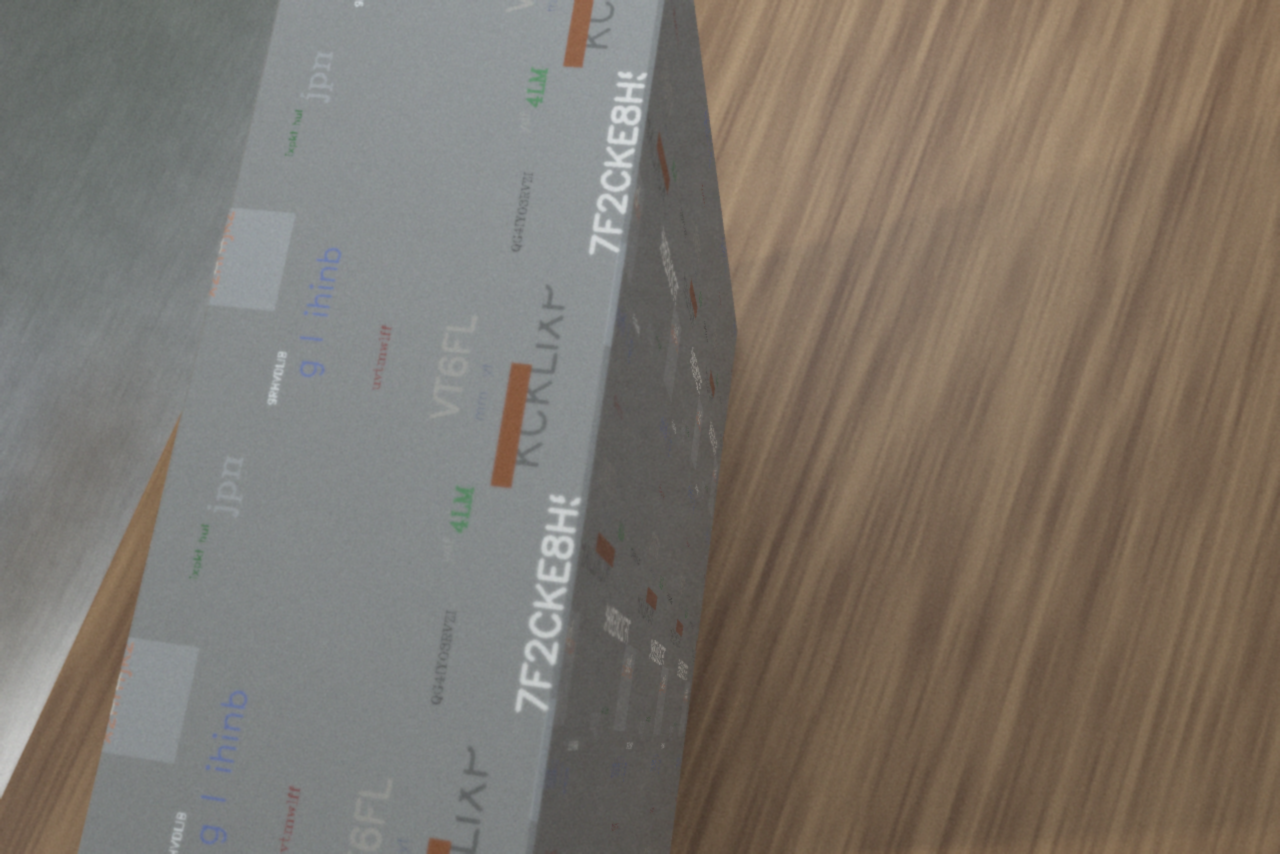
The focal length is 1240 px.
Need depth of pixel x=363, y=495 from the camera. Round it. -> 17 cm
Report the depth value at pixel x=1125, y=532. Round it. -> 37 cm
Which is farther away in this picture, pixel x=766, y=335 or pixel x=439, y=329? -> pixel x=766, y=335
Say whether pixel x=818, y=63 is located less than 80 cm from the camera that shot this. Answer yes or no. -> yes
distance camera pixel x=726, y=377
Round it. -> 37 cm
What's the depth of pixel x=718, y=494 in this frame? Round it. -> 38 cm
